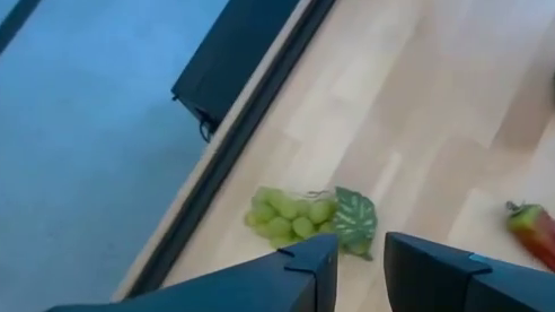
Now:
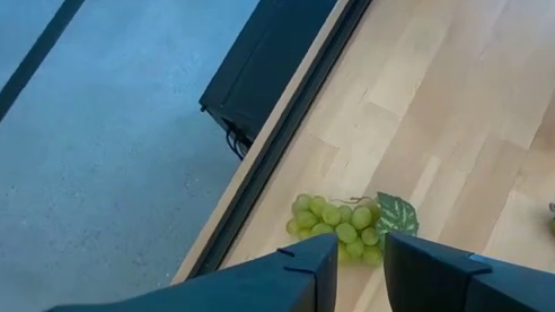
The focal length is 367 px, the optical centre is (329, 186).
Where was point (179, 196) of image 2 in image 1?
[152, 187]
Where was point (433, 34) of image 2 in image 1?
[400, 30]
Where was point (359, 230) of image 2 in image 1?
[316, 224]
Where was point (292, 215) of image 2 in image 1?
[251, 208]
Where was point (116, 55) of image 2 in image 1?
[88, 41]
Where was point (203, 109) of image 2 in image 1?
[175, 98]
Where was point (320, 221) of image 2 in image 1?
[278, 214]
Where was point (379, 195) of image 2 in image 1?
[337, 189]
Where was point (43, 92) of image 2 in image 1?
[8, 76]
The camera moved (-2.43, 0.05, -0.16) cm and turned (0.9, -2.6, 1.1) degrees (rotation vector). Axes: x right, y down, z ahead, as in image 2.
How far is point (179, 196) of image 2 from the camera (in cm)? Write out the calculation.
Match in image 1: (152, 187)
Lens distortion: small
Corrected for the turn = (152, 187) rotated by (-0.9, 2.6, -1.1) degrees = (172, 196)
Parallax in x = 172 - 179 = -7 px, too small to triangulate
Depth ≈ 125.2 cm
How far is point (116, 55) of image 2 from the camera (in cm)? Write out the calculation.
Match in image 1: (88, 41)
Lens distortion: small
Corrected for the turn = (88, 41) rotated by (-0.9, 2.6, -1.1) degrees = (110, 56)
Parallax in x = 110 - 116 = -6 px, too small to triangulate
Depth ≈ 139.9 cm
